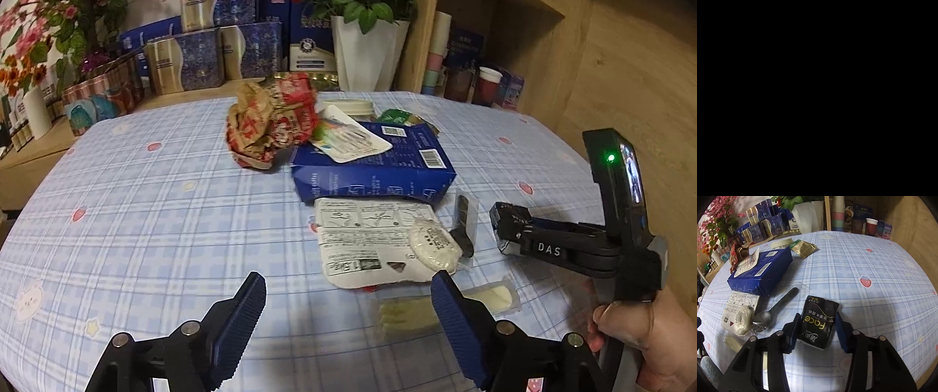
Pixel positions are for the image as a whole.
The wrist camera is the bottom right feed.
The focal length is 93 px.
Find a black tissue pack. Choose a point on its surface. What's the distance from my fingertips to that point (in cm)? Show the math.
Where the fingertips would meet: at (818, 318), depth ~ 12.9 cm
Black tissue pack: at (819, 321), depth ~ 11.3 cm
Forward = object depth - fingertip depth = 11.3 - 12.9 = -1.6 cm
Right of the fingertips ~ 0.1 cm
Down from the fingertips ~ -0.1 cm
Distance = sqrt(forward**2 + right**2 + down**2) = sqrt((-1.6)**2 + 0.1**2 + (-0.1)**2) = 1.6 cm
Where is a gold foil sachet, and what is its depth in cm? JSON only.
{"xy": [804, 248], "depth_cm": 22.9}
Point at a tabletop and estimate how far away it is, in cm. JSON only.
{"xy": [870, 259], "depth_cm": 21.4}
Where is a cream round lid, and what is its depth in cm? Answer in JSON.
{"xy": [782, 243], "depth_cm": 26.0}
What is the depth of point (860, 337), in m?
0.07
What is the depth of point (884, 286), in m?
0.15
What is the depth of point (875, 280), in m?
0.17
